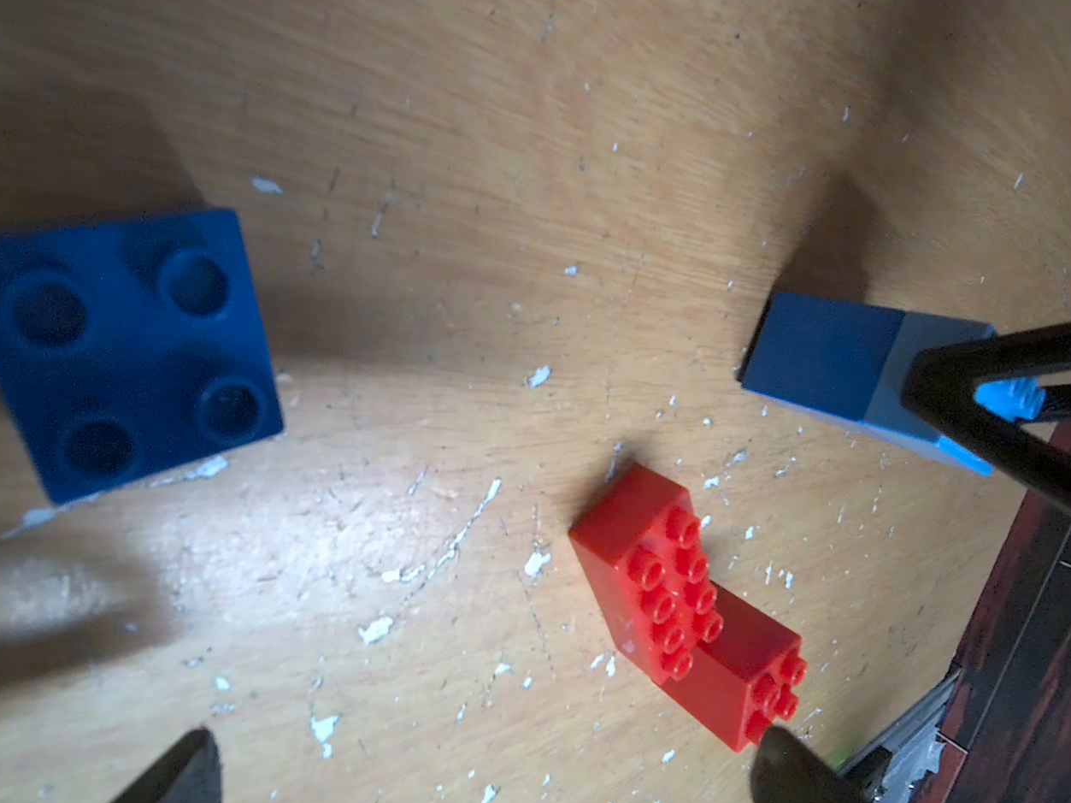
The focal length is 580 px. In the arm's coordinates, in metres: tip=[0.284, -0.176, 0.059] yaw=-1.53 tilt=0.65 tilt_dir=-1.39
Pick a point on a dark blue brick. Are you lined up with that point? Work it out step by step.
Dark blue brick: at (114, 314)
Where the gripper would land if lowered vertically: (341, 593)
Gap right in the picture ≈ -0.034 m
Gap up in the picture ≈ 0.068 m
Picture right, in the arm's axes = (cos(yaw), sin(yaw)) = (cos(-1.53), sin(-1.53)) = (0.041, -0.999)
Picture up, in the arm's axes = (-sin(yaw), cos(yaw)) = (0.999, 0.041)
Move = gap right × picture right + gap up × picture up = -0.034 × (0.041, -0.999) + 0.068 × (0.999, 0.041) = (0.067, 0.037) m
Target = tip + move = (0.284, -0.176) + (0.067, 0.037) = (0.351, -0.139) m
Length of the move = √(0.067² + 0.037²) = 0.077 m
Lined up (within 0.02 m)? 0.077 ≥ 0.02, so no
